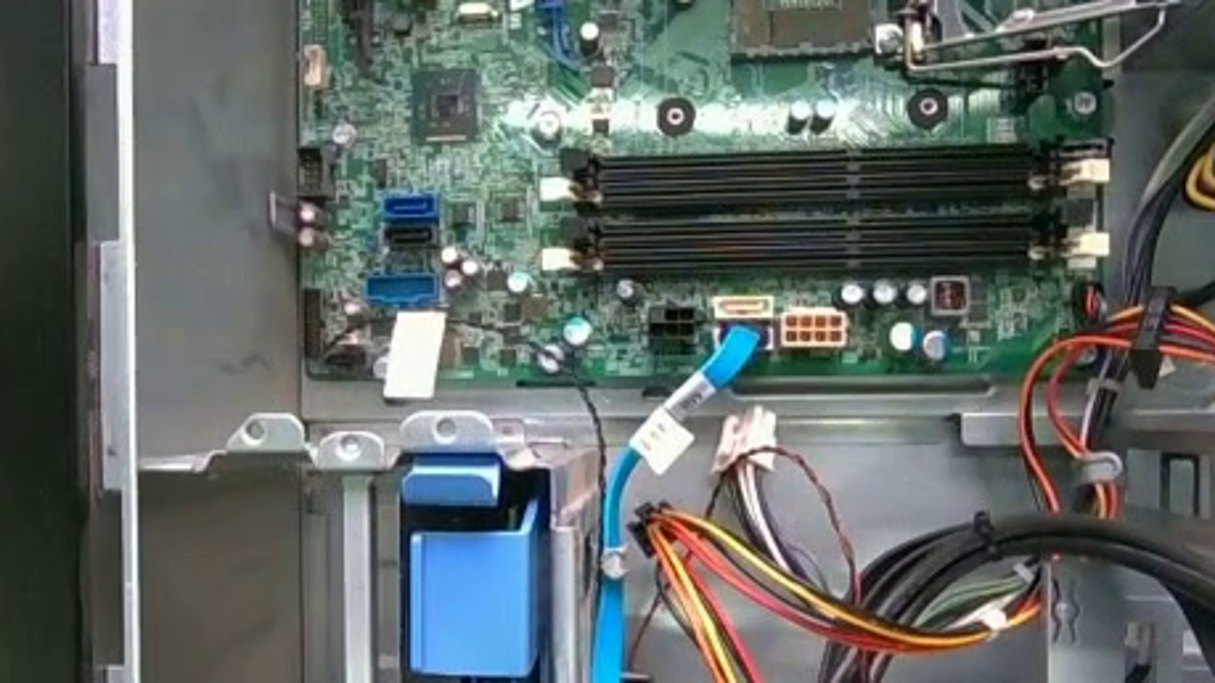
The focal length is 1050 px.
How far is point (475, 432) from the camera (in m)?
0.189
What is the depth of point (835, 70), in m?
0.319
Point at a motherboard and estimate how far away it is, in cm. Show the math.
Pixel: (673, 56)
Endpoints: (300, 80), (1105, 80)
Apparent size = 1105 - 300 = 805 px
True size ≈ 24.5 cm
Depth = focal length · true size / apparent size = 1050 · 24.5 / 805 = 32.0 cm
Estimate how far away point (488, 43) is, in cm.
33.2
